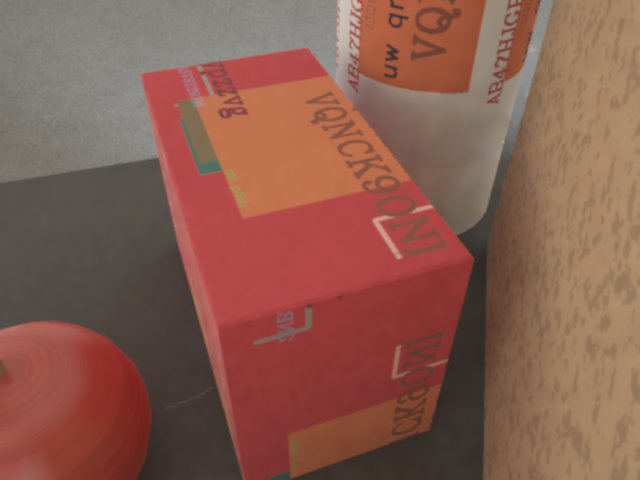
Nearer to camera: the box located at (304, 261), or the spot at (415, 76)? box located at (304, 261)
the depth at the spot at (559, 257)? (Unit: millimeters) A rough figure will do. 132
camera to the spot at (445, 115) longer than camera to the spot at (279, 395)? Yep.
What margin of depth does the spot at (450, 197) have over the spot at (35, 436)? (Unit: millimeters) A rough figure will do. 109
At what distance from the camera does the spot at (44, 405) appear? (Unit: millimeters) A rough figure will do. 142
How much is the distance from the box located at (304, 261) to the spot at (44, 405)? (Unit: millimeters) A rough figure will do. 72
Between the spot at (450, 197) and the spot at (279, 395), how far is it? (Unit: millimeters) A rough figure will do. 131
